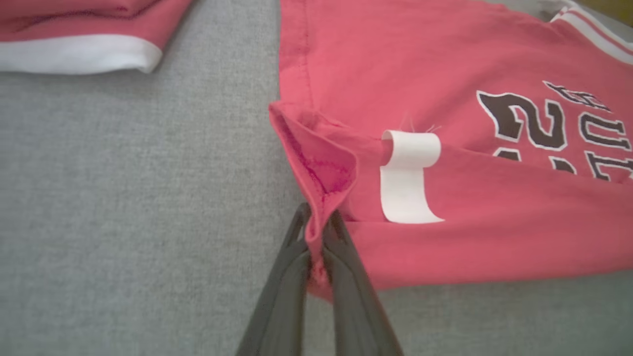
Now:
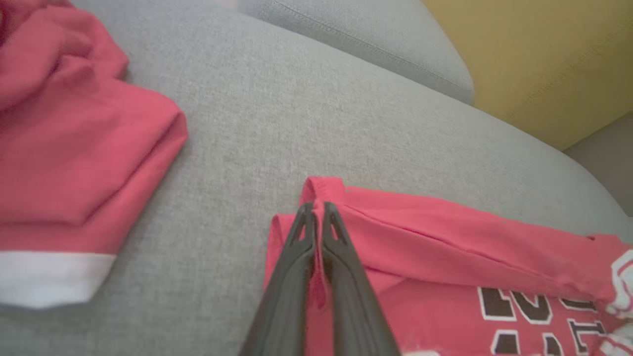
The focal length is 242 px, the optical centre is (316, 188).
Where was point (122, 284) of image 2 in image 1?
[169, 74]
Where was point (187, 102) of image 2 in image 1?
out of view
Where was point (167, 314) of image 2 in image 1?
[201, 91]
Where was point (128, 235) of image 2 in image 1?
[169, 47]
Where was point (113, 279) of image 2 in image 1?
[163, 71]
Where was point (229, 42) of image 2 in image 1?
out of view
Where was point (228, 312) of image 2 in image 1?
[244, 93]
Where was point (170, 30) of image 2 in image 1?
out of view
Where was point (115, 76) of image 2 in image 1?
out of view
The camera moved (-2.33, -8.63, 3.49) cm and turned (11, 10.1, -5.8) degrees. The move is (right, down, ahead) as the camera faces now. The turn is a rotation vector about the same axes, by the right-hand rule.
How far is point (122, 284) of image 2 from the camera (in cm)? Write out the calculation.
Same point in image 1: (169, 74)
Lens distortion: small
With the camera's turn undone = (169, 74) rotated by (-11, -10.1, 5.8) degrees = (130, 100)
Parallax in y = 100 - 284 = -184 px
Pixels from centre = 100 - 188 = -88 px
Depth = (focal length · move down - pixels from centre · move ahead) / parallax = (242 · (-8.63) - (-88) · 3.49) / (-184) = (-2088.46 - (-307.12)) / (-184) = -1781.34 / (-184) = 9.7 cm
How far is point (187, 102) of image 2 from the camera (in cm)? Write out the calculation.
Same point in image 1: out of view, so can't triangulate
Depth by eye ≈ 14.9 cm
